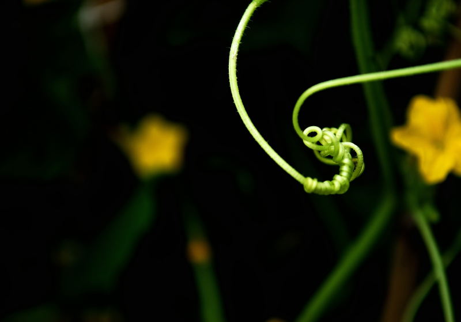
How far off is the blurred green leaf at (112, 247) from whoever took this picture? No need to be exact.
Its depth is about 14 in.
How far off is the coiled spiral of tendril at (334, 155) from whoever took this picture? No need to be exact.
Its depth is about 9 in.
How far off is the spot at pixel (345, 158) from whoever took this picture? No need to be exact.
Its depth is about 9 in.
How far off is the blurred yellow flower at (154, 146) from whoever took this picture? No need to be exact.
Its depth is about 15 in.
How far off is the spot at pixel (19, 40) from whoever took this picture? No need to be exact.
Its depth is about 14 in.
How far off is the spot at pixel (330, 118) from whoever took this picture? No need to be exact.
Its depth is about 12 in.
